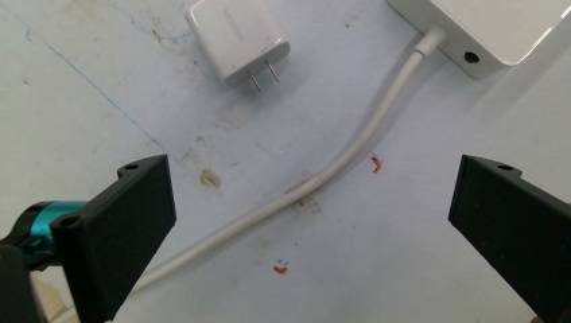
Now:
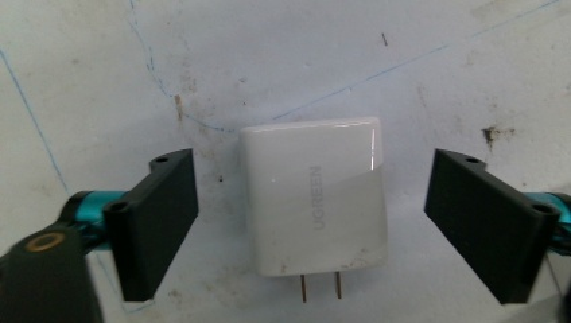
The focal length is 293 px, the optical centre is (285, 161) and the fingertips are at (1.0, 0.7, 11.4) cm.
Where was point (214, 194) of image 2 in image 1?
[195, 72]
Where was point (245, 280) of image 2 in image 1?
[234, 111]
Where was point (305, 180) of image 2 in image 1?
[223, 18]
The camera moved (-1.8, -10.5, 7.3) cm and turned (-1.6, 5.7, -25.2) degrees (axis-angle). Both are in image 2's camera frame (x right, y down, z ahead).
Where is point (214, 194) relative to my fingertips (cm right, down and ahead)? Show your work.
Match in image 1: (195, 72)
Lens distortion: small
Corrected for the turn = (195, 72) rotated by (1.6, -5.7, 25.2) degrees = (213, 23)
Disparity in y = 23 - 194 = -171 px
Pixels from centre = 23 - 161 = -138 px
Depth = (focal length * move down - pixels from centre * move ahead) / disparity = (293 * (-10.5) - (-138) * 7.3) / (-171) = (-3076.5 - (-1007.4)) / (-171) = -2069.1 / (-171) = 12.1 cm
Right of the camera = (x - centre x) * depth / focal length = (214 - 285) * 12.1 / 293 = -2.9 cm
Down from the camera = (y - centre y) * depth / focal length = (194 - 161) * 12.1 / 293 = 1.4 cm
From the fingertips = (right, down, depth) - fingertips = (-2.9, 1.4, 12.1) - (1.0, 0.7, 11.4) = (-3.9, 0.7, 0.7) cm
Between the fingers? maybe
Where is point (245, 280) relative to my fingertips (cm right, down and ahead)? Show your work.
Match in image 1: (234, 111)
Lens distortion: small
Corrected for the turn = (234, 111) rotated by (1.6, -5.7, 25.2) degrees = (233, 78)
Disparity in y = 78 - 280 = -202 px
Pixels from centre = 78 - 161 = -83 px
Depth = (focal length * move down - pixels from centre * move ahead) / disparity = (293 * (-10.5) - (-83) * 7.3) / (-202) = (-3076.5 - (-605.9)) / (-202) = -2470.6 / (-202) = 12.2 cm
Right of the camera = (x - centre x) * depth / focal length = (245 - 285) * 12.2 / 293 = -1.7 cm
Down from the camera = (y - centre y) * depth / focal length = (280 - 161) * 12.2 / 293 = 5.0 cm
From the fingertips = (right, down, depth) - fingertips = (-1.7, 5.0, 12.2) - (1.0, 0.7, 11.4) = (-2.7, 4.3, 0.8) cm
Between the fingers? no
